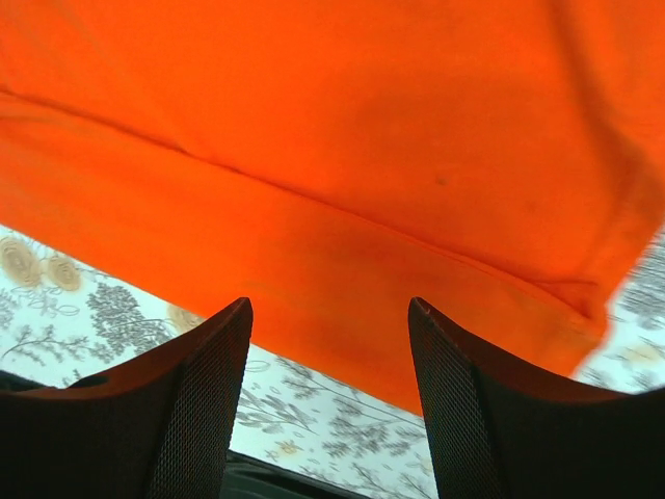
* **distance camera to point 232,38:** 7 inches.
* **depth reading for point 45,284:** 12 inches.
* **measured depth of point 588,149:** 6 inches.
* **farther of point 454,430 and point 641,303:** Point 641,303.
